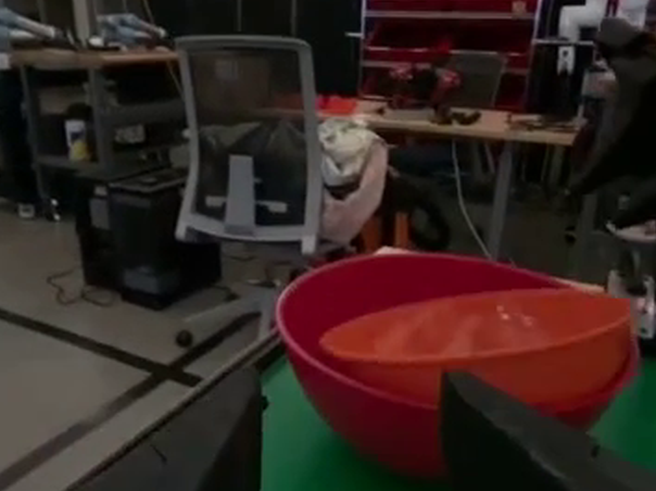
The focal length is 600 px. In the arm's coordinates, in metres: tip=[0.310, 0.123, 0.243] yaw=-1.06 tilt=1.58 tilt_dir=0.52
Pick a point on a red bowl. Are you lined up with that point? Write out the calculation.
Red bowl: pixel (388, 412)
Where the gripper would land, going straight down: below the image
Gap right in the image ~ 0.038 m
Gap up in the image ~ 0.210 m
Image right, in the arm's axes = (cos(yaw), sin(yaw)) = (cos(-1.06), sin(-1.06)) = (0.489, -0.872)
Image up, in the arm's axes = (-sin(yaw), cos(yaw)) = (0.872, 0.489)
Move = gap right * image right + gap up * image up = 0.038 * (0.489, -0.872) + 0.210 * (0.872, 0.489) = (0.202, 0.070) m
Target = tip + move = (0.310, 0.123) + (0.202, 0.070) = (0.512, 0.193) m
Length of the move = sqrt(0.202**2 + 0.070**2) = 0.214 m
Lined up (within 0.02 m)? 0.214 >= 0.02, so no
